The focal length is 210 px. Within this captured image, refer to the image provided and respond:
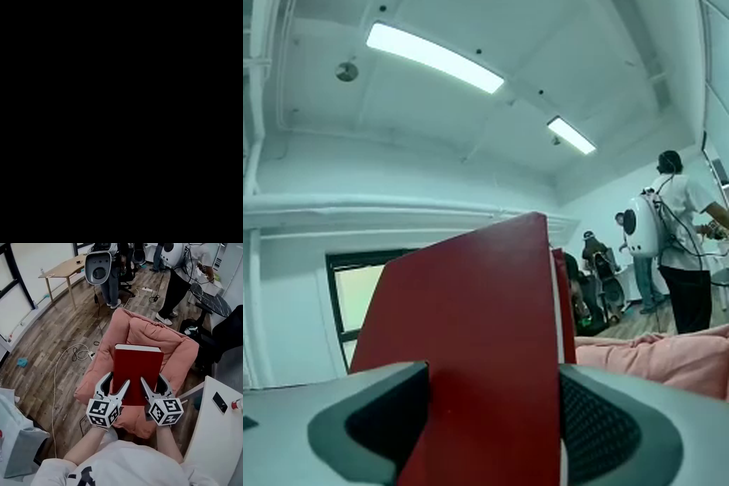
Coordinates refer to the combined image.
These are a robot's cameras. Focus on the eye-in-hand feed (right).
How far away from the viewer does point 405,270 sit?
13.0cm

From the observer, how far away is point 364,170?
2148mm

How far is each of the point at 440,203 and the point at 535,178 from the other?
9.073 feet

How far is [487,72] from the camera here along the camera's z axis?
5.164 ft

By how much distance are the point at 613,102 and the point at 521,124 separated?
60.08 inches

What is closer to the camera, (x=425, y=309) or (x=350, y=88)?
(x=425, y=309)

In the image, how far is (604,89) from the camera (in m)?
2.495

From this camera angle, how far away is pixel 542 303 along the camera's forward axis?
3.54 inches

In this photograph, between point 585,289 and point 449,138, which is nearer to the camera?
point 585,289

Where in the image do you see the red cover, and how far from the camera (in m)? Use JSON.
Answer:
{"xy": [478, 442], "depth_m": 0.062}

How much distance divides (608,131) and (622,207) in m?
1.473

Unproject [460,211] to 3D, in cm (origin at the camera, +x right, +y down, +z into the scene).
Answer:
(-29.4, -36.1, 244.7)

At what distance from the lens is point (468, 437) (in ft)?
0.212

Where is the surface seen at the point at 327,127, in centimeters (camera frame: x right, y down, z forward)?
(-177.2, -132.9, 195.3)

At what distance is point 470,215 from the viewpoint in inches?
102.46

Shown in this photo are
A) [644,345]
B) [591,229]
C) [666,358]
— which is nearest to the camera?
[666,358]

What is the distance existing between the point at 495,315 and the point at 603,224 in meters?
4.417

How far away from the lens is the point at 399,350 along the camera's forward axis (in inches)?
4.12
